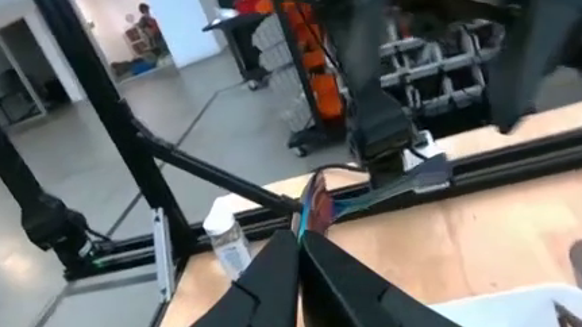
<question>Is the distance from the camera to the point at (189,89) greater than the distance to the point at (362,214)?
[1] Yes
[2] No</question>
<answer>[1] Yes</answer>
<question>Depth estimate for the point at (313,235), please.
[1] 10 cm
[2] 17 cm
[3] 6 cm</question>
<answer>[1] 10 cm</answer>
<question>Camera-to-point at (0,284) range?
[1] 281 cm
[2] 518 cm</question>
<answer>[1] 281 cm</answer>
